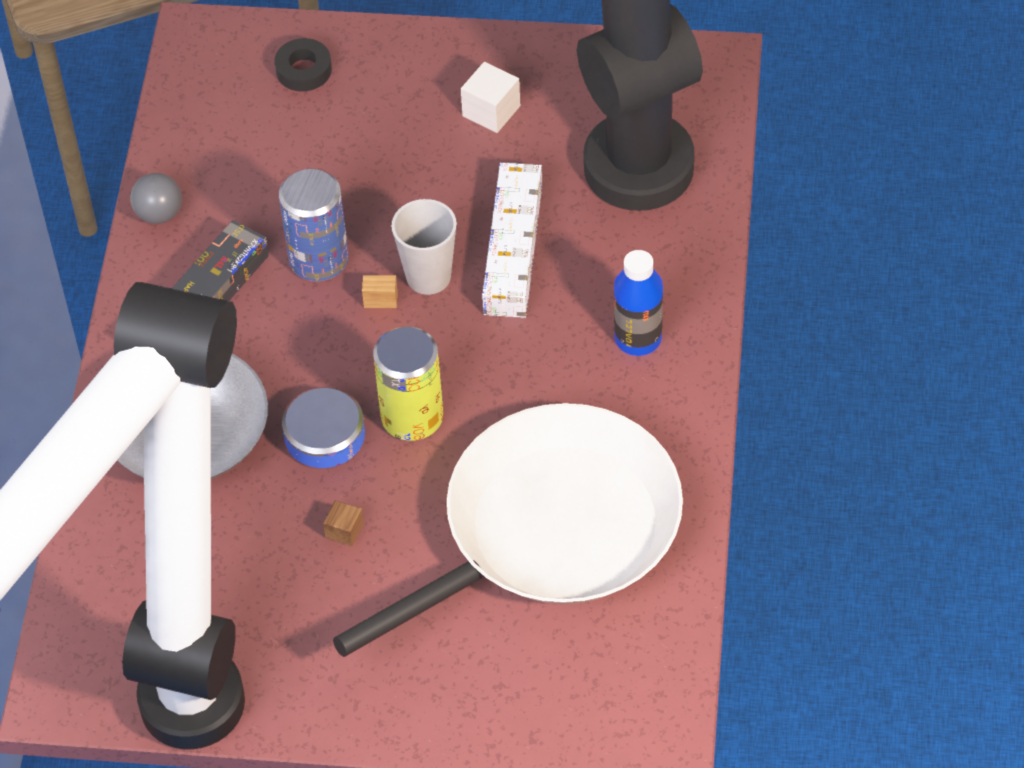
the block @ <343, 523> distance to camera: 3.03 m
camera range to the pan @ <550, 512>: 3.06 m
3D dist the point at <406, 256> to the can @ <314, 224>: 0.10 m
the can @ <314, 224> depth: 3.16 m
